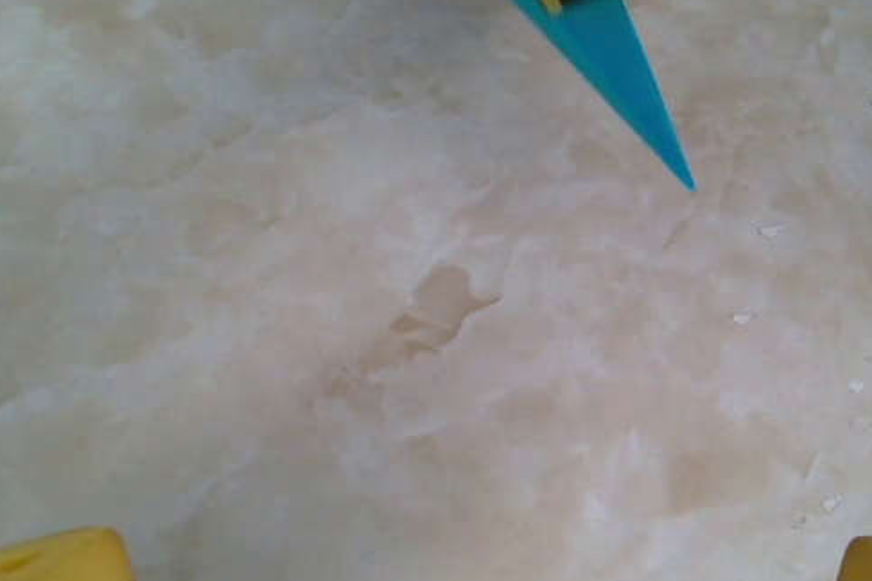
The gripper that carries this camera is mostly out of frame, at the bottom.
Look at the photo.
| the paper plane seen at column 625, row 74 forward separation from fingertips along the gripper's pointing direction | 17.4 centimeters |
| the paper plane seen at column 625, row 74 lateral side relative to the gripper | Right |
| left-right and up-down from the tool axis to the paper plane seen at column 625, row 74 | 4.6 centimeters to the right, then 4.1 centimeters up |
